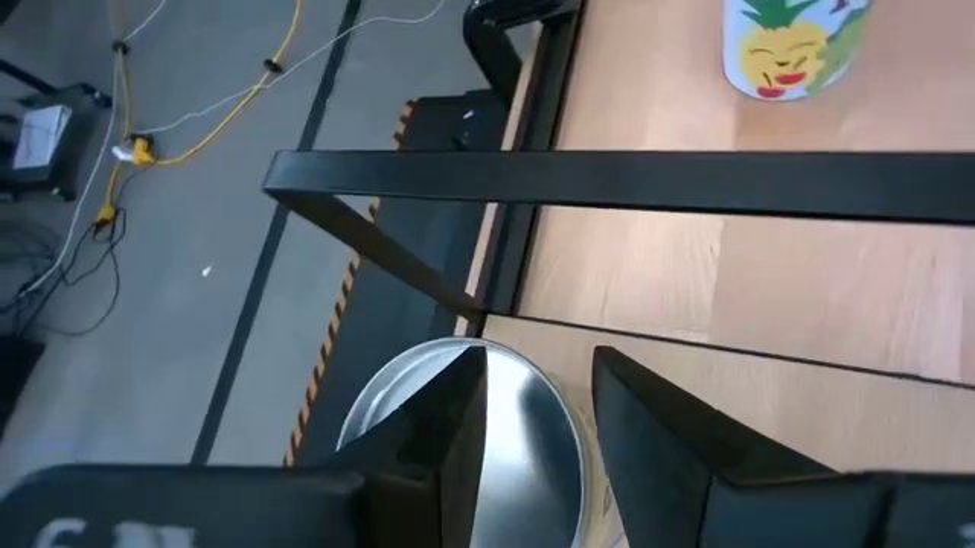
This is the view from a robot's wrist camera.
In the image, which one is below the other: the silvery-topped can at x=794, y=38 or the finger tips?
The finger tips appear below the silvery-topped can at x=794, y=38 in the image.
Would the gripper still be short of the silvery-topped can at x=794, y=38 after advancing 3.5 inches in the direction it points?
Yes
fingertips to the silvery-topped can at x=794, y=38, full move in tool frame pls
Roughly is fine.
It's 0.12 meters to the right, 0.08 meters up and 0.15 meters forward.
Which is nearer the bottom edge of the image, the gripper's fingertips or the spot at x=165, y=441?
The spot at x=165, y=441 is closer to the bottom edge than the gripper's fingertips.
